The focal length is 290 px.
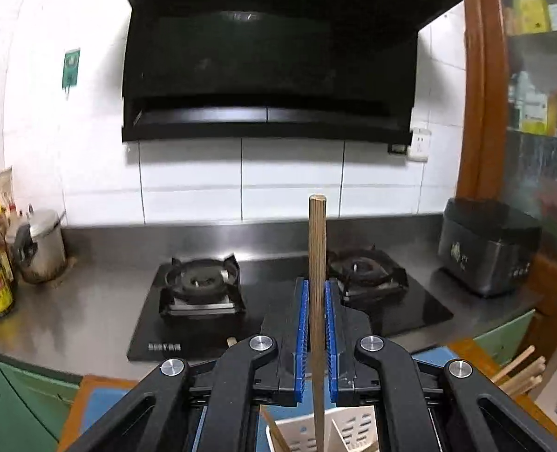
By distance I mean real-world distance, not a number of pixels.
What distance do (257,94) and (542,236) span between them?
103.1 cm

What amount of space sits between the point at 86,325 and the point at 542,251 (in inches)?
53.29

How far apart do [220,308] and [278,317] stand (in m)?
0.593

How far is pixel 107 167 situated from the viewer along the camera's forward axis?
0.799 meters

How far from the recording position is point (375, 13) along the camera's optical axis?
0.636m

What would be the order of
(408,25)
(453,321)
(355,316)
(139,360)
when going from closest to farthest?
(355,316) < (139,360) < (453,321) < (408,25)

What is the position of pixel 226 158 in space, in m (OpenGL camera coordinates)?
(-0.162, 0.204, -0.854)

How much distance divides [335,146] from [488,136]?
2.011 ft

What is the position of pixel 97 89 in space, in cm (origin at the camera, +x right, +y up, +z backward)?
(-59.7, 41.9, -70.9)

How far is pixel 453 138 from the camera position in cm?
93.6

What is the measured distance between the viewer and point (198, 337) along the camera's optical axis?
0.562 meters

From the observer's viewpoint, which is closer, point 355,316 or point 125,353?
point 355,316

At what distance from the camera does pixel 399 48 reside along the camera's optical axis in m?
0.711

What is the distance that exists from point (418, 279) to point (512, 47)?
36.84 inches

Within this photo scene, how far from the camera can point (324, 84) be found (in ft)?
2.401

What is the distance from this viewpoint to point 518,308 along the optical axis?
0.572 m

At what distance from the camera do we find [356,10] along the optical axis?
63.1 cm

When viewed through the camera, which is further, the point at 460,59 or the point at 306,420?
the point at 460,59

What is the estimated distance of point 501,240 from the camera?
565 millimetres

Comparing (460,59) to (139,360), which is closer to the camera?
(139,360)

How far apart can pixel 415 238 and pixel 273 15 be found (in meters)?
0.923

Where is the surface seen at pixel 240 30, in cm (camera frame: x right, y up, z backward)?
(-12.2, 52.2, -64.5)

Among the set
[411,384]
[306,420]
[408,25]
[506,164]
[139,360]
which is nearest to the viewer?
[411,384]
